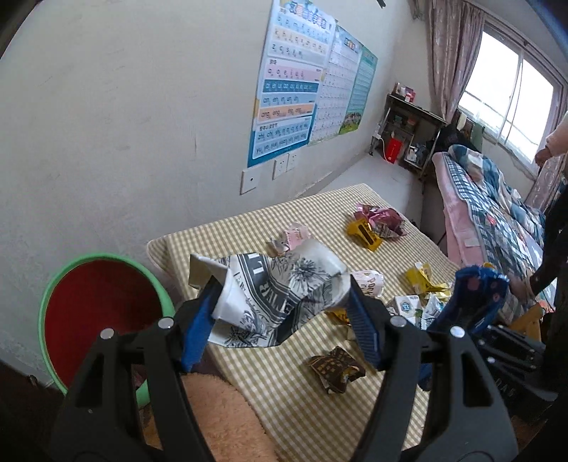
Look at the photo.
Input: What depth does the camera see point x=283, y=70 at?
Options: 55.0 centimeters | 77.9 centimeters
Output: 55.0 centimeters
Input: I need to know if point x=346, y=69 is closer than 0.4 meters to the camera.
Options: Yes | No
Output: No
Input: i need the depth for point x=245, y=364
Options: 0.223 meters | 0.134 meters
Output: 0.223 meters
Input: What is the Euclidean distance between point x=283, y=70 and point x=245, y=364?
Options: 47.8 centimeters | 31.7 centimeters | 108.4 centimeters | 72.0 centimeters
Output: 72.0 centimeters
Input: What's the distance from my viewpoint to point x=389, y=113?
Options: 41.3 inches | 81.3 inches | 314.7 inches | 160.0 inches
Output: 81.3 inches
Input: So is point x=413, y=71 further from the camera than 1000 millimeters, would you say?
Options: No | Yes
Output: Yes
